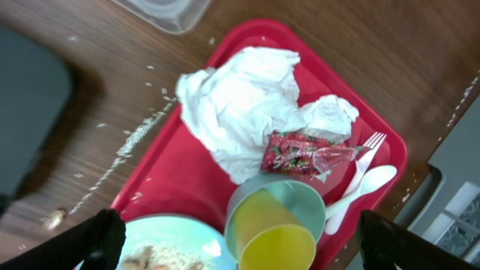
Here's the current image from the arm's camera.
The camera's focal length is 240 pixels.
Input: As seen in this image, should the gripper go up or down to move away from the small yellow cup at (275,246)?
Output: up
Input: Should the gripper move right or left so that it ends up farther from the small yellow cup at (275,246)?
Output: left
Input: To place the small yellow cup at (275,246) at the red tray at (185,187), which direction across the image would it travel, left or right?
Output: left
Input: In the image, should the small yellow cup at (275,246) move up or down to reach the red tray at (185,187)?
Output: up
